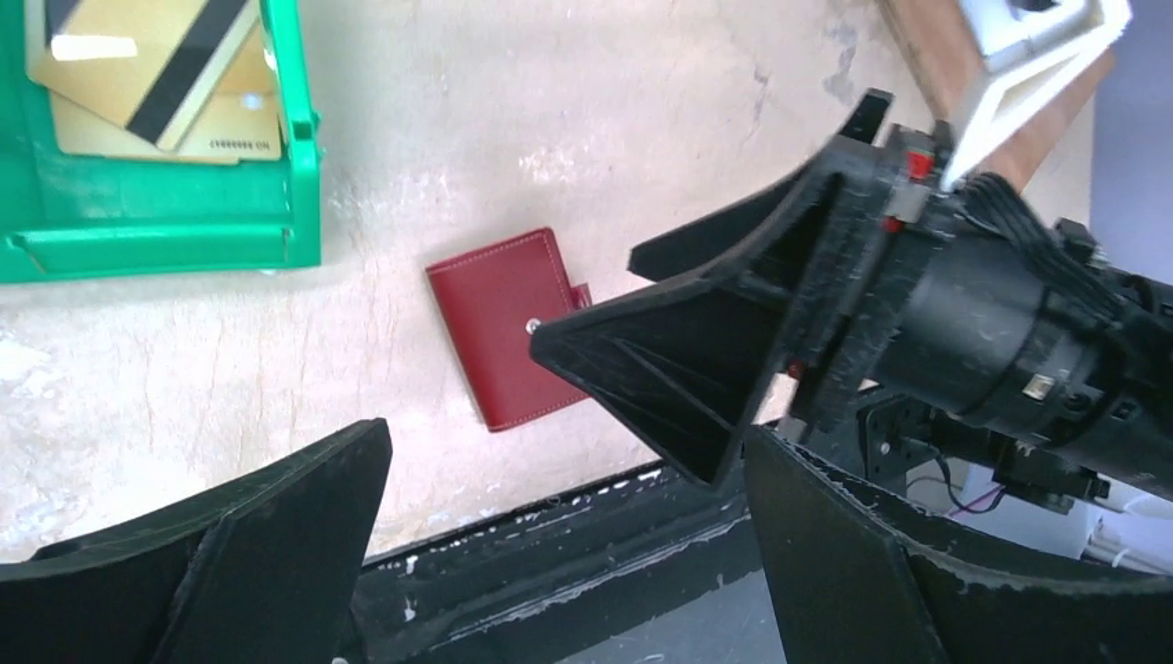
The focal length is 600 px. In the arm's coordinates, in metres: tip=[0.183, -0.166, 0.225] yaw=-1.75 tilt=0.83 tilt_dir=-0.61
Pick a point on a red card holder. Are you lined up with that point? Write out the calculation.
Red card holder: pixel (502, 289)
Spot straight below the gripper: (422, 343)
Offset right in the image ≈ 0.043 m
Offset up in the image ≈ 0.031 m
Image right, in the arm's axes = (cos(yaw), sin(yaw)) = (cos(-1.75), sin(-1.75)) = (-0.178, -0.984)
Image up, in the arm's axes = (-sin(yaw), cos(yaw)) = (0.984, -0.178)
Move = offset right * image right + offset up * image up = 0.043 * (-0.178, -0.984) + 0.031 * (0.984, -0.178) = (0.023, -0.048) m
Goal = tip + move = (0.183, -0.166) + (0.023, -0.048) = (0.206, -0.214) m
Distance to move = sqrt(0.023^2 + (-0.048)^2) = 0.053 m
Lined up (within 0.02 m)? 0.053 >= 0.02, so no
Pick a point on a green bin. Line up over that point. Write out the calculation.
Green bin: pixel (213, 234)
Spot straight below the gripper: (422, 343)
Offset right in the image ≈ -0.095 m
Offset up in the image ≈ 0.056 m
Image right, in the arm's axes = (cos(yaw), sin(yaw)) = (cos(-1.75), sin(-1.75)) = (-0.178, -0.984)
Image up, in the arm's axes = (-sin(yaw), cos(yaw)) = (0.984, -0.178)
Move = offset right * image right + offset up * image up = -0.095 * (-0.178, -0.984) + 0.056 * (0.984, -0.178) = (0.072, 0.084) m
Goal = tip + move = (0.183, -0.166) + (0.072, 0.084) = (0.255, -0.082) m
Distance to move = sqrt(0.072^2 + 0.084^2) = 0.111 m
Lined up before the move (within 0.02 m)? 0.111 >= 0.02, so no
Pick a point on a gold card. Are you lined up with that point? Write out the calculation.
Gold card: pixel (132, 56)
Spot straight below the gripper: (422, 343)
Offset right in the image ≈ -0.126 m
Offset up in the image ≈ 0.136 m
Image right, in the arm's axes = (cos(yaw), sin(yaw)) = (cos(-1.75), sin(-1.75)) = (-0.178, -0.984)
Image up, in the arm's axes = (-sin(yaw), cos(yaw)) = (0.984, -0.178)
Move = offset right * image right + offset up * image up = -0.126 * (-0.178, -0.984) + 0.136 * (0.984, -0.178) = (0.156, 0.100) m
Goal = tip + move = (0.183, -0.166) + (0.156, 0.100) = (0.339, -0.066) m
Distance to move = sqrt(0.156^2 + 0.100^2) = 0.185 m
Lined up (within 0.02 m)? 0.185 >= 0.02, so no
